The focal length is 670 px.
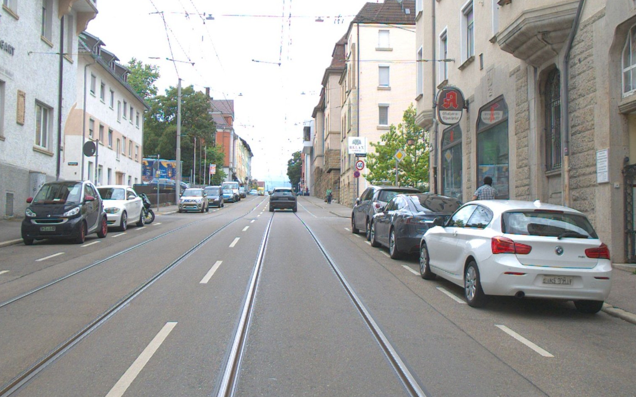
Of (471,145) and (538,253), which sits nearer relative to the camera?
(538,253)

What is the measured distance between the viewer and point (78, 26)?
2862 cm

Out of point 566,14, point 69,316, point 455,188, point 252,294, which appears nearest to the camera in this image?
point 69,316

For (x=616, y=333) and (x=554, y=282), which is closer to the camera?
(x=616, y=333)

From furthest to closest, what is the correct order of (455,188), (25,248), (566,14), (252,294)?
(455,188), (25,248), (566,14), (252,294)

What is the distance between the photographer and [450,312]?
853cm

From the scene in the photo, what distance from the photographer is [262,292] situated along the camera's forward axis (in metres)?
9.69

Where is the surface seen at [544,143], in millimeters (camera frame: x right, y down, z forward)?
(5429, -1249, 16319)

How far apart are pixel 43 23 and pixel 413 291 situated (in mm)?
20099

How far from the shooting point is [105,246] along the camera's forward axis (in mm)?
15829

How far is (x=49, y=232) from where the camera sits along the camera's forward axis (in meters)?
16.5

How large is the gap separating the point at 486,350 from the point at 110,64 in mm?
50418

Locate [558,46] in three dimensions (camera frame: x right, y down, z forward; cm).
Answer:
(528, -320, 1493)

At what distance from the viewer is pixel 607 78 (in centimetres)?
1294

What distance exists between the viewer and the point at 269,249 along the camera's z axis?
52.6 feet

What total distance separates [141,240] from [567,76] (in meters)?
11.4

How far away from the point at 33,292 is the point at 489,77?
14.8m

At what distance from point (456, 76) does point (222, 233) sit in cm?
979

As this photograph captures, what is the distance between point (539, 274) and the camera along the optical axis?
8528 mm

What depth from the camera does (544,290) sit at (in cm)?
854

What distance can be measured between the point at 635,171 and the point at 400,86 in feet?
150

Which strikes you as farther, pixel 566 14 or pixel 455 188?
pixel 455 188

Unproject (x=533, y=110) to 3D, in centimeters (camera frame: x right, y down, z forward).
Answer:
(529, -208, 1670)
